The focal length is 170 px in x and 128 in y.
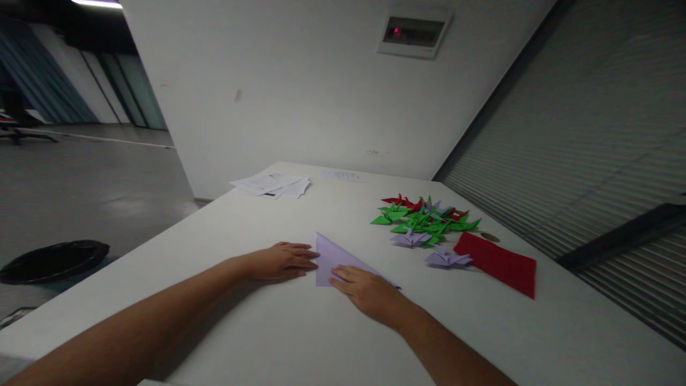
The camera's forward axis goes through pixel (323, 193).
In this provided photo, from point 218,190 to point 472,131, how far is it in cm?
189.7

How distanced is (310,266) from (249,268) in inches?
5.47

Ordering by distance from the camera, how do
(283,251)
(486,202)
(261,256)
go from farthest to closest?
(486,202) > (283,251) > (261,256)

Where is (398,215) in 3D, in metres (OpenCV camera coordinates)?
(0.272, 0.105, 0.613)

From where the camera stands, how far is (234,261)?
0.32 meters

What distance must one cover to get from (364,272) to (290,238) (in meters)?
0.22

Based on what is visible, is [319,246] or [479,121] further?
[479,121]

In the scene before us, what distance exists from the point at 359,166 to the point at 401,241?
83.5 cm

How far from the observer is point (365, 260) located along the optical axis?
0.43 metres

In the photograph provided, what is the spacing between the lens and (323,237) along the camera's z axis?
1.640 ft

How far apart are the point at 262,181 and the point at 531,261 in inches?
39.67

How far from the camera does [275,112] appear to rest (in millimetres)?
1146

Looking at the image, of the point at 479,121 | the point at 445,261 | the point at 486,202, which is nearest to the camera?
the point at 445,261

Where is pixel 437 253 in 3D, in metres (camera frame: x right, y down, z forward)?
(0.320, 0.223, 0.477)

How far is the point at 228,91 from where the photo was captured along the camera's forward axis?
1023 mm

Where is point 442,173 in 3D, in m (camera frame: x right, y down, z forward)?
(0.821, -0.175, 1.167)

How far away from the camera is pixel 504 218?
747 mm

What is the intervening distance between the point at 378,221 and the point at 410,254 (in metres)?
0.17

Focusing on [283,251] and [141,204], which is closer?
[283,251]

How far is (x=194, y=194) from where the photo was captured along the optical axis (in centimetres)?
147.6

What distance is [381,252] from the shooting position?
0.48 m

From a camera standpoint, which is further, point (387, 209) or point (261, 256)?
point (387, 209)

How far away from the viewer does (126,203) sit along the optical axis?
1.53 metres
